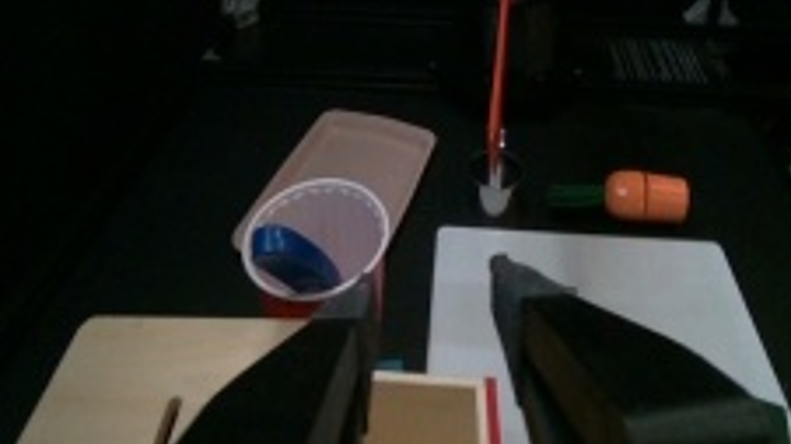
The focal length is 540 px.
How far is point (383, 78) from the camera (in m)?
0.753
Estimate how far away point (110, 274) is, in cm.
51.7
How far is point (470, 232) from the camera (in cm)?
53.8
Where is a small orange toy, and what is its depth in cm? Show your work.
Position in the image: (642, 194)
Edge pixels: (603, 195), (687, 195)
Apparent size = 687 - 603 = 84 px
True size ~ 8.0 cm
Depth = focal length * true size / apparent size = 540 * 8.0 / 84 = 51.4 cm
